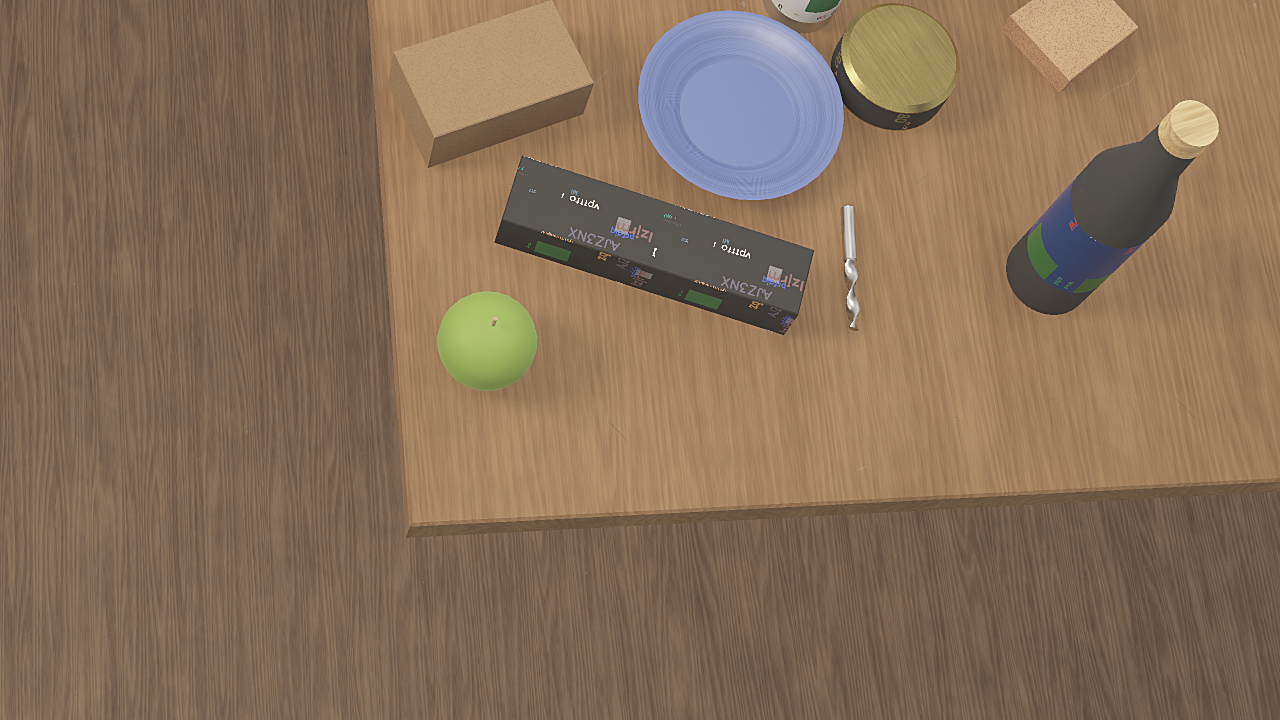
* **viewer distance to the box near (x=489, y=83):** 4.4 ft
* **the plate near (x=741, y=105) camera distance:** 4.7 ft
* **sensor-to-can near (x=895, y=66) distance:** 4.6 ft
* **farther one between the point at (x=728, y=597) and the point at (x=1110, y=272):** the point at (x=728, y=597)
* **the point at (x=738, y=301) distance from lens:** 4.4 ft
